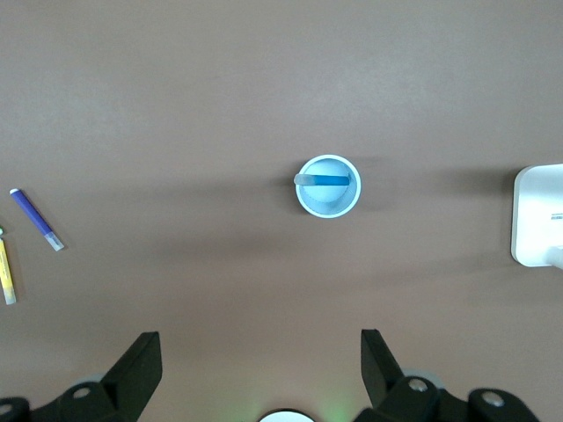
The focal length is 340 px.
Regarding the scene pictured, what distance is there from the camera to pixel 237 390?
68.1 centimetres

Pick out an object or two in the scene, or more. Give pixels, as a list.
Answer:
- pale blue cup (329,190)

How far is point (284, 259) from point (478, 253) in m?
0.337

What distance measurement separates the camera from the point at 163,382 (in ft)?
2.262

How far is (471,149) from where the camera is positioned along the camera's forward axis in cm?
54.5

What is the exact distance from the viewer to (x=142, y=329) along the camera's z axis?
2.177 feet

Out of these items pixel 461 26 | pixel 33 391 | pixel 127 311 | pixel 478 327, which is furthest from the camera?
pixel 33 391

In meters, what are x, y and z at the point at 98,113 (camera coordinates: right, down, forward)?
(-0.312, -0.167, 0.571)

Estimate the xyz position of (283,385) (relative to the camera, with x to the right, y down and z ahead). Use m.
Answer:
(0.000, 0.343, 0.671)

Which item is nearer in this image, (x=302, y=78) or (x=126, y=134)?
(x=302, y=78)

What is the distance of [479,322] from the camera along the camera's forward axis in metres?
0.612

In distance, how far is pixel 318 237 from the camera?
1.957 ft

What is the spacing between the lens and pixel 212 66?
0.542 m

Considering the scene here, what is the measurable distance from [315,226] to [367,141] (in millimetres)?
165

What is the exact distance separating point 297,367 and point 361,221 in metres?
0.314

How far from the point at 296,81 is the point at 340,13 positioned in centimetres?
11.7

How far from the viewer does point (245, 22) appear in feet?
1.719
